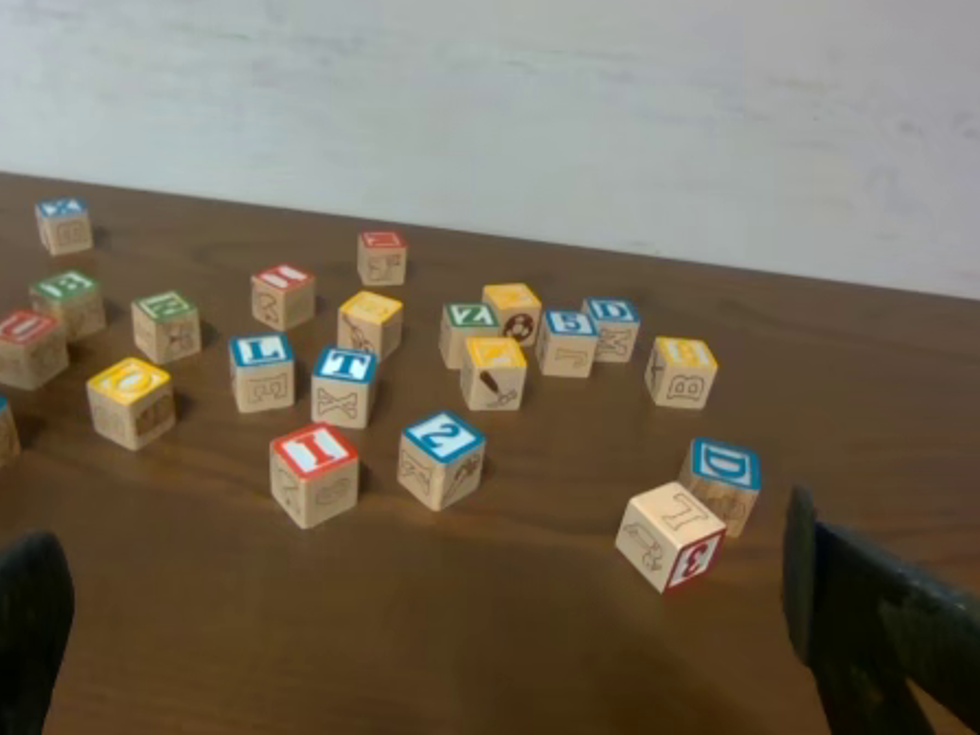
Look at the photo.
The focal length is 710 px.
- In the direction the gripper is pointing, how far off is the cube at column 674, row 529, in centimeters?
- It's 16.6 centimeters.
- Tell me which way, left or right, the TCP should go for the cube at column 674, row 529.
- Pretty sure it's right.
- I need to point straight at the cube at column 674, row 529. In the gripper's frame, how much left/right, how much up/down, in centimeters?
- It's 10.5 centimeters to the right and 12.5 centimeters down in the gripper's frame.
